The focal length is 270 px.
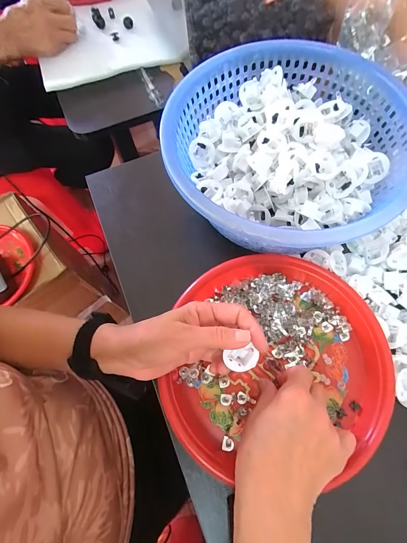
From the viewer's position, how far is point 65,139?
73.4 centimetres

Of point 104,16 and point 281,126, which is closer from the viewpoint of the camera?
point 281,126

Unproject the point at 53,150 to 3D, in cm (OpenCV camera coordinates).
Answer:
(-39.0, -31.1, 75.3)

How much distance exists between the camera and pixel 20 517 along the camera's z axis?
20.6cm

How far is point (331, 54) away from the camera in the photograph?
35.1cm

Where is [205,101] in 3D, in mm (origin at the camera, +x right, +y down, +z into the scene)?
(4, -219, 371)

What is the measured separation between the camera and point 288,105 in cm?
31.3

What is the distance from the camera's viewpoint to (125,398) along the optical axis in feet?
1.509

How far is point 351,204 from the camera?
1.001 feet

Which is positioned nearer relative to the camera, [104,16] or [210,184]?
[210,184]

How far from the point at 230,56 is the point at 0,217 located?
0.701 m

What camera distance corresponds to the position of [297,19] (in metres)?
0.491

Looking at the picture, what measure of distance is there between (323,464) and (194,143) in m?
0.362

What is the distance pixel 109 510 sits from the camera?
0.272m

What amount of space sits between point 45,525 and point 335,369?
1.016 ft

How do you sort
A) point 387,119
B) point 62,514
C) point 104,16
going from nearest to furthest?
1. point 62,514
2. point 387,119
3. point 104,16

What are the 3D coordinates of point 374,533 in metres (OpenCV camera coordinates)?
(0.168, 0.258, 0.241)

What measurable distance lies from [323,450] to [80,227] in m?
1.042

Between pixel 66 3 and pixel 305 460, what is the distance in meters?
0.748

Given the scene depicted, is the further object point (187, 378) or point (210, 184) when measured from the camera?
point (210, 184)

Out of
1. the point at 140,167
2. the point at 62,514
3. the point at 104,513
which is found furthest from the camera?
the point at 140,167

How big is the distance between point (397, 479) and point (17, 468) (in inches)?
14.22

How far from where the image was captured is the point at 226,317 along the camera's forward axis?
0.830 ft
